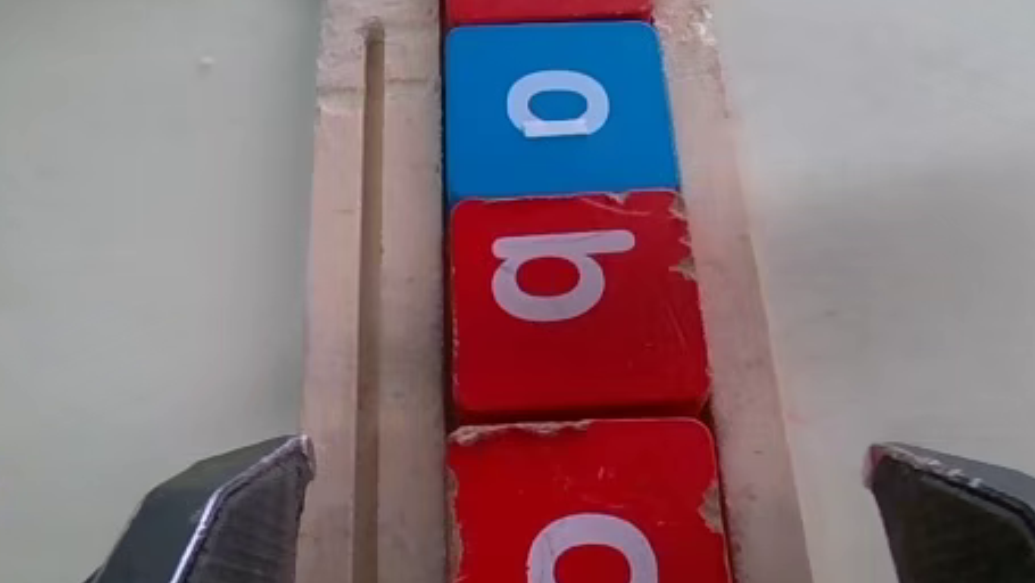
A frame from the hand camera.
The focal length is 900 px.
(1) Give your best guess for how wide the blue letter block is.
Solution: 3.2cm.
